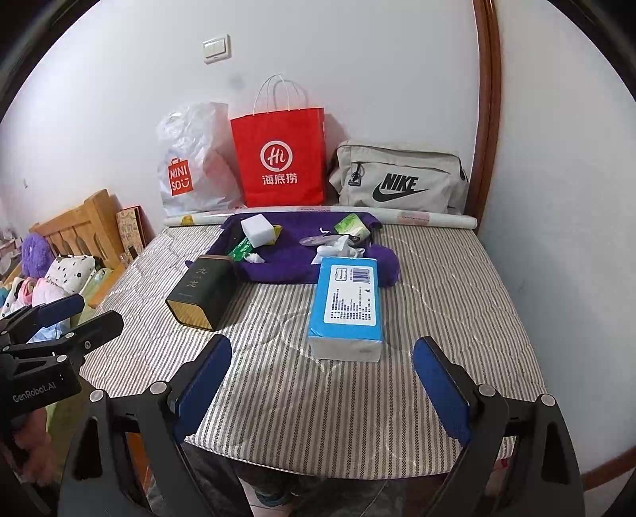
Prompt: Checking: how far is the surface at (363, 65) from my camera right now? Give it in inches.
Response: Roughly 19.4 in

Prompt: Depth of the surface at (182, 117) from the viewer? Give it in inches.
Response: Roughly 19.1 in

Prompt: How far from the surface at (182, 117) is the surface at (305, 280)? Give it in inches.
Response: Roughly 21.9 in

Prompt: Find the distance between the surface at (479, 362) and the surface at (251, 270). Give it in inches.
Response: Roughly 16.0 in

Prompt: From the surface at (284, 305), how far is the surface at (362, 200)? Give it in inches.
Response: Roughly 13.6 in

